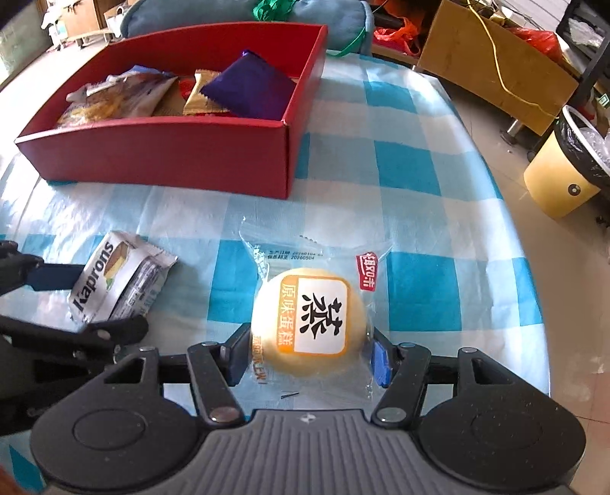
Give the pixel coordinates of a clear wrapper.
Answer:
(309, 320)

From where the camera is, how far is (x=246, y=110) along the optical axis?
184mm

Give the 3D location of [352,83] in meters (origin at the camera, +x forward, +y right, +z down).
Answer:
(0.268, 0.050, -0.202)

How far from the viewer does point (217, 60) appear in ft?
0.817

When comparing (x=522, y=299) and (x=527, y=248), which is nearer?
(x=522, y=299)

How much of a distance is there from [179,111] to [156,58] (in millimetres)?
110

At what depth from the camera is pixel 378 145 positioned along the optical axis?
0.229m

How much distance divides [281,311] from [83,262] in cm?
17.6

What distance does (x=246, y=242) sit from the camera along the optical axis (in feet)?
0.583

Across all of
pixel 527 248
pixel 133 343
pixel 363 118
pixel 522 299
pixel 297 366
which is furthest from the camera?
pixel 527 248

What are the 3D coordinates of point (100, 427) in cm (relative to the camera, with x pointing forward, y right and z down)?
(4.1, -4.4, 3.5)

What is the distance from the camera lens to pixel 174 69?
0.842 ft

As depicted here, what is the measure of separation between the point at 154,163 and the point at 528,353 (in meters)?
0.310

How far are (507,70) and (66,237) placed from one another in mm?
912

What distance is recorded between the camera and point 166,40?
220mm

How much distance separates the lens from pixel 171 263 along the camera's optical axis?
0.168 metres

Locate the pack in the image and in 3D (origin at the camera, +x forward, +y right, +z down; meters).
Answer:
(117, 274), at (0.152, -0.120, 0.006)

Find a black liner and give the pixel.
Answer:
[577,147]

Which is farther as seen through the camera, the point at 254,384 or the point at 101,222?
the point at 101,222

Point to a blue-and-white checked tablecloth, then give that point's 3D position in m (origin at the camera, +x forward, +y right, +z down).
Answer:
(415,171), at (0.221, 0.092, -0.079)

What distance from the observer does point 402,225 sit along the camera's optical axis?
0.199m
